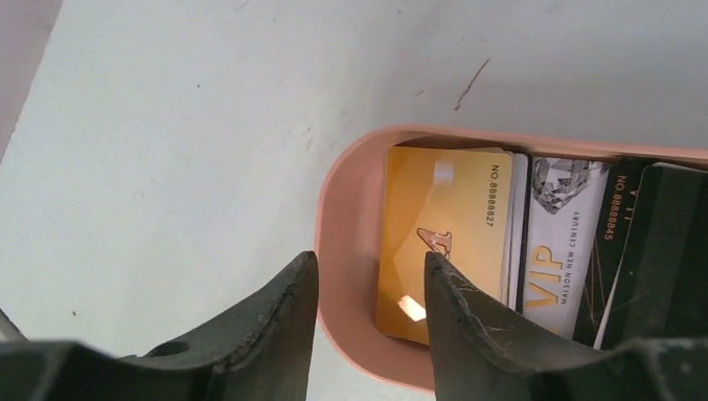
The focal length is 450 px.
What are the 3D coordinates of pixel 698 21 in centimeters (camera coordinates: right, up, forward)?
(13.0, 6.8, 16.4)

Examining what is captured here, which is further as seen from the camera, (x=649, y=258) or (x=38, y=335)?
(x=38, y=335)

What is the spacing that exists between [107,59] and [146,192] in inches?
3.41

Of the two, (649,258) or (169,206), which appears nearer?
(649,258)

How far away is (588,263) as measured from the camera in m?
0.174

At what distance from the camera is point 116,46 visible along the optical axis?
28.2 cm

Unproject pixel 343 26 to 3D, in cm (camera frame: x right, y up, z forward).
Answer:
(-0.5, 8.5, 22.2)

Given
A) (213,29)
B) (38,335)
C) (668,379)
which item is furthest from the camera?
(38,335)

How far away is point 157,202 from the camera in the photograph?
277mm

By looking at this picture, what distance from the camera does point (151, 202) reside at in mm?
279

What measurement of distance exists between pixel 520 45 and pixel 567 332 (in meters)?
0.122

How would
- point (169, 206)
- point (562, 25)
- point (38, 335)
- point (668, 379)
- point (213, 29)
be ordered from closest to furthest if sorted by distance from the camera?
point (668, 379) → point (562, 25) → point (213, 29) → point (169, 206) → point (38, 335)

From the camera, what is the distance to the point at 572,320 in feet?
0.585

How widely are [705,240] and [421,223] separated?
106 millimetres

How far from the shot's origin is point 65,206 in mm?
310

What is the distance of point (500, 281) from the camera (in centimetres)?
18.3

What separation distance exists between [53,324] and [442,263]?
315 millimetres

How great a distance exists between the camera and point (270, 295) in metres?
0.106

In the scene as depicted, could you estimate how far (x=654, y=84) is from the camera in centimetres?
17.1

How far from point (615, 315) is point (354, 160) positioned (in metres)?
0.120

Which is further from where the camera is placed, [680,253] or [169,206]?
[169,206]

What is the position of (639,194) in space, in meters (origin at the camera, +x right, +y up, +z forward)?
(0.108, 0.002, 0.164)

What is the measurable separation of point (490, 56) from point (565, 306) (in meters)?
0.111
